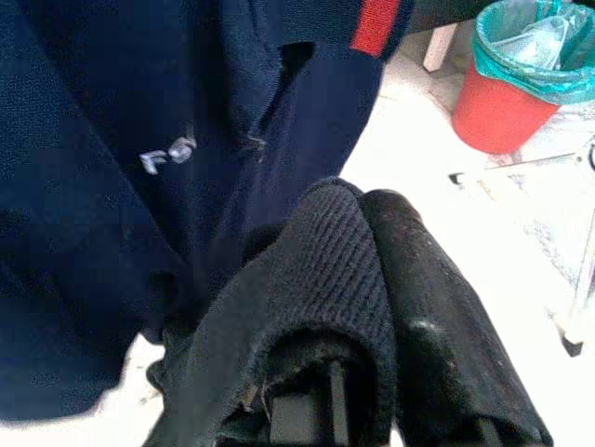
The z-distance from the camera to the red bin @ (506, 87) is 78.3 cm.
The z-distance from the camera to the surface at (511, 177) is 91.5 cm.
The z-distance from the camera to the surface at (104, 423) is 63.7 cm.
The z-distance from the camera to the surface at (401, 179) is 90.6 cm.
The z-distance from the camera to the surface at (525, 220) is 85.7 cm.
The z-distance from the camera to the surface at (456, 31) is 106.7 cm.
